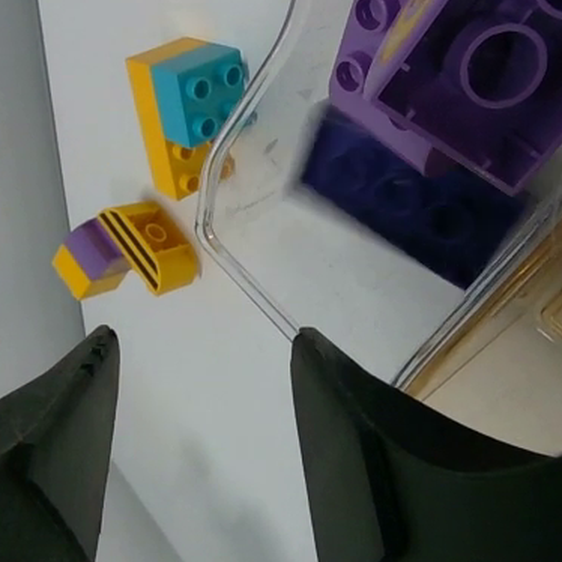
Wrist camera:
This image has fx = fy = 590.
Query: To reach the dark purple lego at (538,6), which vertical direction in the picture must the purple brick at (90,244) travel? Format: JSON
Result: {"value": "up"}
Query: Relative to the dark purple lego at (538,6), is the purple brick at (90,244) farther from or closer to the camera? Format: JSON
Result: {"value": "farther"}
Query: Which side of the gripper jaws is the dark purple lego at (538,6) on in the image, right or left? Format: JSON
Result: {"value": "right"}
